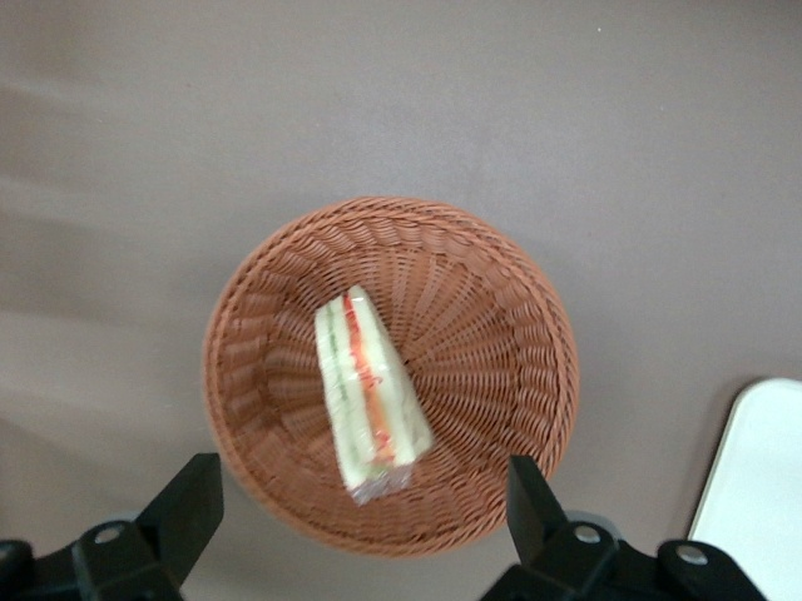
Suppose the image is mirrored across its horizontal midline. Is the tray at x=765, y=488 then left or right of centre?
right
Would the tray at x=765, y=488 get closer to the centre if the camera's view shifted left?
no
